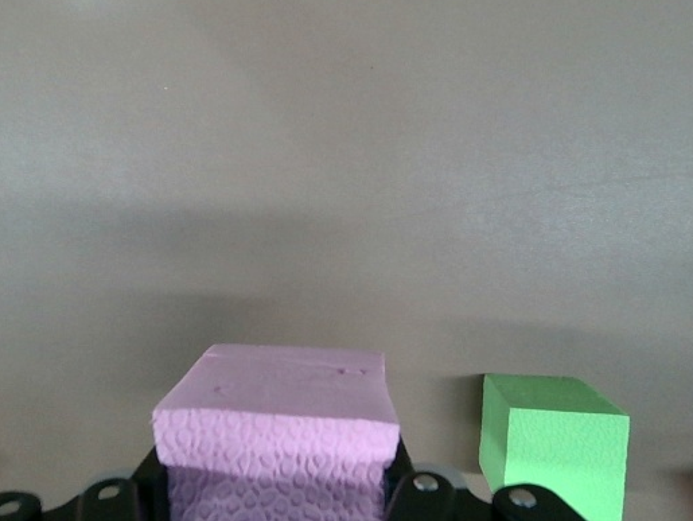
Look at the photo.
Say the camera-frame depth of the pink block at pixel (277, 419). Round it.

13 centimeters

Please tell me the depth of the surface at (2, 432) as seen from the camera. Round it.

37 centimeters

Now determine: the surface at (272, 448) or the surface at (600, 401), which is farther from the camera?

the surface at (600, 401)

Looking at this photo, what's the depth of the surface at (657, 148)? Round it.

32 centimeters

